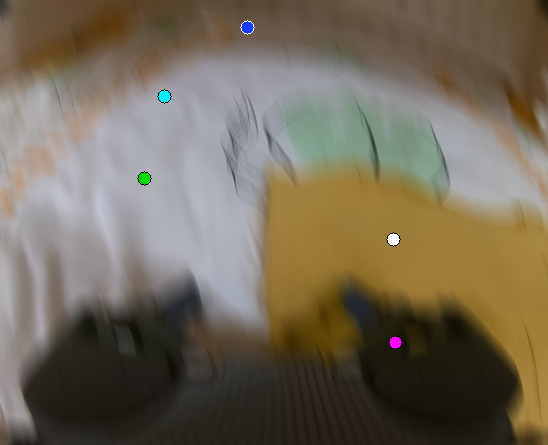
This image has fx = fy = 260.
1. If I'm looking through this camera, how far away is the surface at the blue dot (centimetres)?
The distance from the camera to the surface at the blue dot is 66cm.
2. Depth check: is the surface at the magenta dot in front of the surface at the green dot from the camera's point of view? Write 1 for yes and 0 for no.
1
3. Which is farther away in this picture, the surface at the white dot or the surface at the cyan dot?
Ranking the surface at the white dot and the surface at the cyan dot by depth, the farther comes out as the surface at the cyan dot.
